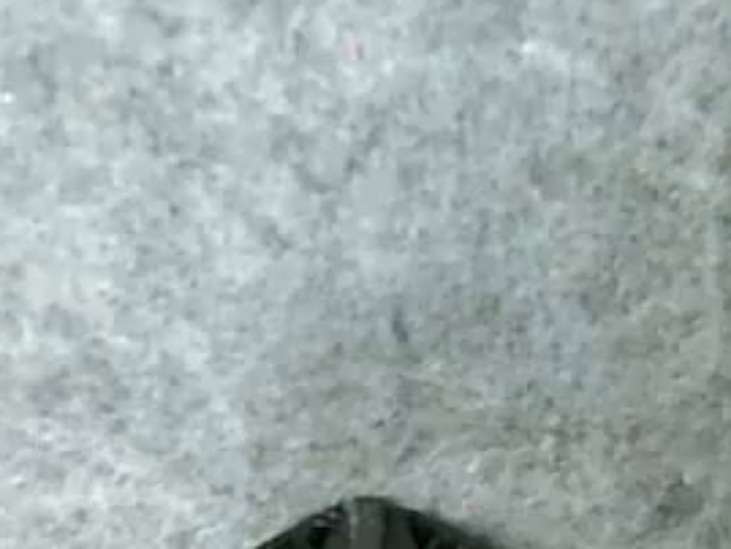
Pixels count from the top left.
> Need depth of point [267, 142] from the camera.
Roughly 10.4 cm.
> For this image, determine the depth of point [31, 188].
Roughly 10.5 cm.
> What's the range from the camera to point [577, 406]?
Roughly 11.0 cm.
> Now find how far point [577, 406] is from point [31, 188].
Roughly 5.1 cm.
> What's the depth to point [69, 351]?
Roughly 10.9 cm.
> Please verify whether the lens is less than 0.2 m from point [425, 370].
Yes.
